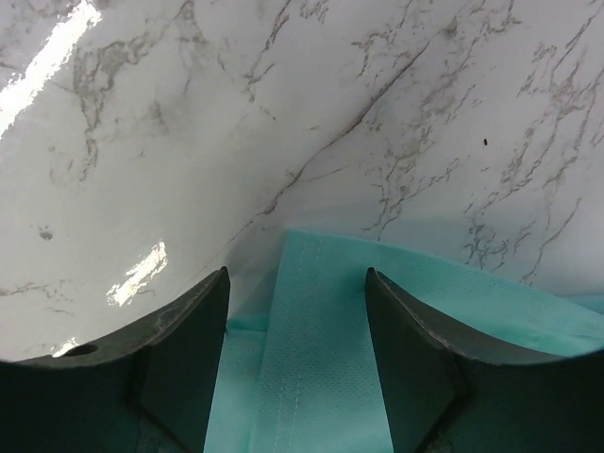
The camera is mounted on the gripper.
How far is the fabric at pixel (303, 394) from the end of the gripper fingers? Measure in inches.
2.0 inches.
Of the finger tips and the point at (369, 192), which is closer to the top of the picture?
The point at (369, 192).
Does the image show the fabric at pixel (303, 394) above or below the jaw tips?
Below.
